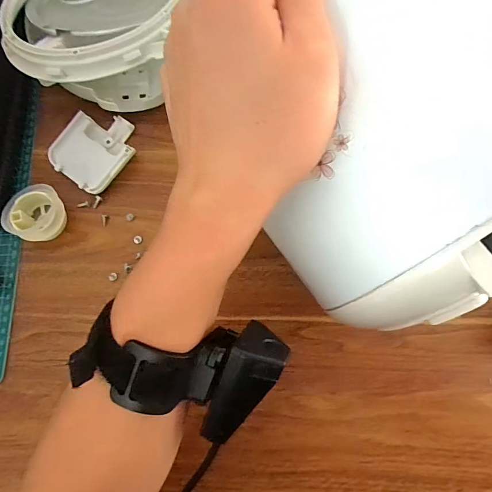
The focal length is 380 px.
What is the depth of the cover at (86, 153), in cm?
37.3
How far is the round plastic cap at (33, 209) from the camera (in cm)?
34.6
